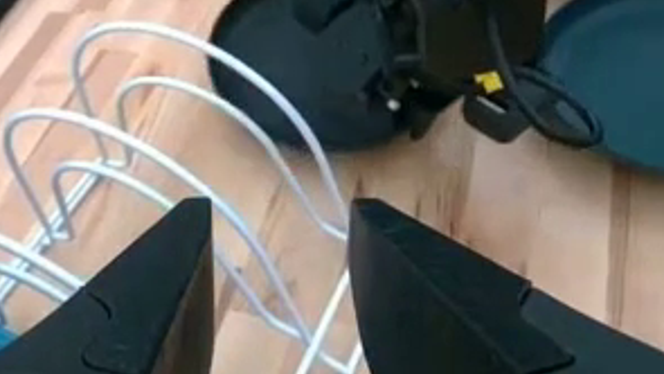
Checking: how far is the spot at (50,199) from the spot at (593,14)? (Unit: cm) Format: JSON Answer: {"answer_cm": 46.4}
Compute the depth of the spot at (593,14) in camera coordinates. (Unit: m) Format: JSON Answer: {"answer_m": 0.616}
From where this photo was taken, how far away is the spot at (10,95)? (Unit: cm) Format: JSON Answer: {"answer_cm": 65.6}
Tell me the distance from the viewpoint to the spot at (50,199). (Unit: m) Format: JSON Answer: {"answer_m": 0.569}
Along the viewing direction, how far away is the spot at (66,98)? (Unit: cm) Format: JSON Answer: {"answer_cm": 64.4}
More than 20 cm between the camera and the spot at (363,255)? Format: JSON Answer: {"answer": false}
